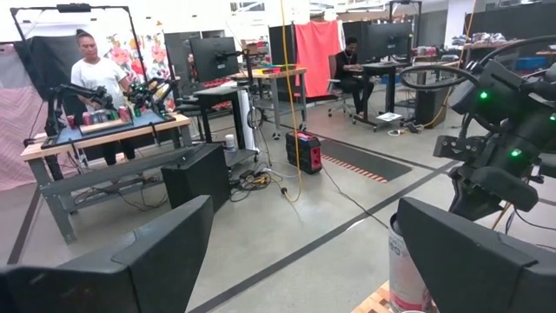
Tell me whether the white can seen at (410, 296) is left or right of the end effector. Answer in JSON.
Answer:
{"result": "right"}
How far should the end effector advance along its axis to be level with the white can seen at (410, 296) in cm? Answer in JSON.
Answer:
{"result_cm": 18.0}
